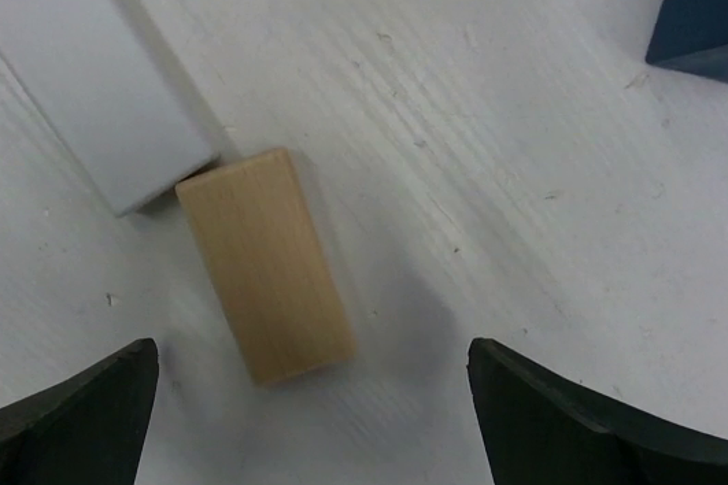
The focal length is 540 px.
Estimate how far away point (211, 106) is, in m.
0.142
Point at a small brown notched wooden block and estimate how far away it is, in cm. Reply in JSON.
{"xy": [250, 222], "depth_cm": 13.5}
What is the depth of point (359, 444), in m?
0.168
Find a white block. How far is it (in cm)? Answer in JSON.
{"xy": [55, 21], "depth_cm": 12.3}
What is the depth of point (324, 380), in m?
0.162
